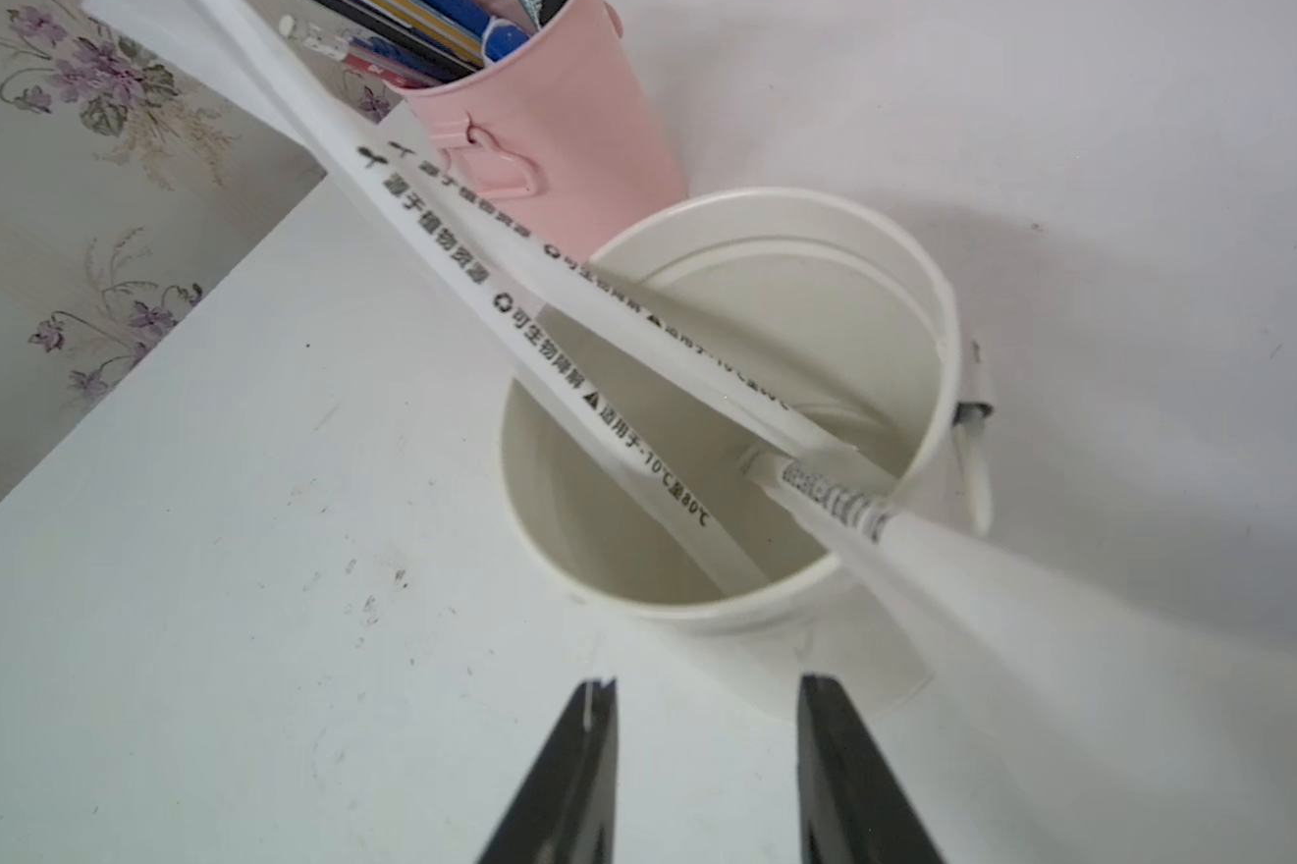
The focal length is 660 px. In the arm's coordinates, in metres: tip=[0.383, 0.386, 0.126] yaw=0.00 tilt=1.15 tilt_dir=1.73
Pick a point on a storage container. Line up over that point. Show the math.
Storage container: pixel (764, 630)
Where the gripper would land: (833, 801)
Gap right in the picture ≈ 0.006 m, after correcting for the viewing angle (in raw pixels, the point is left of the landing spot)
Gap up in the picture ≈ 0.014 m
Picture right, in the arm's axes = (cos(yaw), sin(yaw)) = (cos(0.00), sin(0.00)) = (1.000, 0.000)
Picture up, in the arm's axes = (-sin(yaw), cos(yaw)) = (0.000, 1.000)
Move = gap right × picture right + gap up × picture up = 0.006 × (1.000, 0.000) + 0.014 × (0.000, 1.000) = (0.006, 0.014) m
Goal = tip + move = (0.383, 0.386) + (0.006, 0.014) = (0.389, 0.400) m
Distance to move = √(0.006² + 0.014²) = 0.015 m
Lined up to begin with (within 0.02 m)? 0.015 < 0.02, so yes
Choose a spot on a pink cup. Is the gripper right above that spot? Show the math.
Pink cup: pixel (562, 137)
Where the gripper would land: (833, 801)
Gap right in the picture ≈ -0.071 m
Gap up in the picture ≈ 0.200 m
Picture right, in the arm's axes = (cos(yaw), sin(yaw)) = (cos(0.00), sin(0.00)) = (1.000, 0.000)
Picture up, in the arm's axes = (-sin(yaw), cos(yaw)) = (0.000, 1.000)
Move = gap right × picture right + gap up × picture up = -0.071 × (1.000, 0.000) + 0.200 × (0.000, 1.000) = (-0.071, 0.200) m
Goal = tip + move = (0.383, 0.386) + (-0.071, 0.200) = (0.312, 0.586) m
Distance to move = √((-0.071)² + 0.200²) = 0.212 m
Lined up (within 0.02 m)? 0.212 ≥ 0.02, so no
